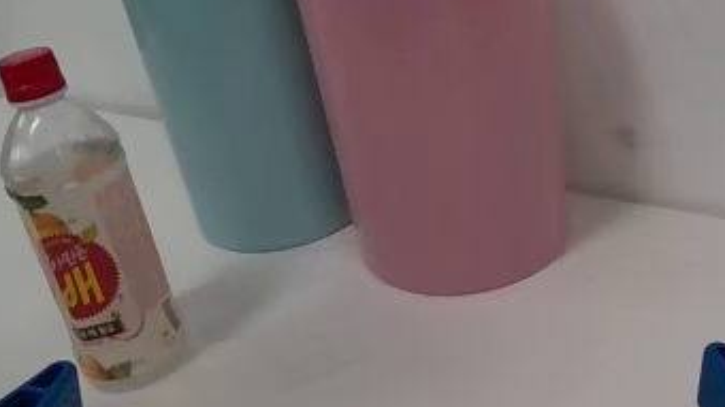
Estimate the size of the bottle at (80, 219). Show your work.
Actual size ≈ 20.7 cm
Edges: (24, 52), (136, 383)
Size in the image = sqrt((136 - 24)^2 + (383 - 52)^2) = 349 px
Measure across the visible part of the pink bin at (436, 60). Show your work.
Actual size ≈ 14.5 cm
Edges: (327, 112), (558, 86)
Size in the image = sqrt((558 - 327)^2 + (112 - 86)^2) = 232 px
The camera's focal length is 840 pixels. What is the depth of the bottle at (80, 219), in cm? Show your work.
Depth = focal length * actual size / size in the image = 840 * 20.7 / 349 = 49.8 cm
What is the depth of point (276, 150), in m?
0.597
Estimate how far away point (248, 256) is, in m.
0.629
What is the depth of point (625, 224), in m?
0.577
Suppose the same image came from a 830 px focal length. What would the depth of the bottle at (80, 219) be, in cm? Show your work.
Depth = focal length * actual size / size in the image = 830 * 20.7 / 349 = 49.2 cm
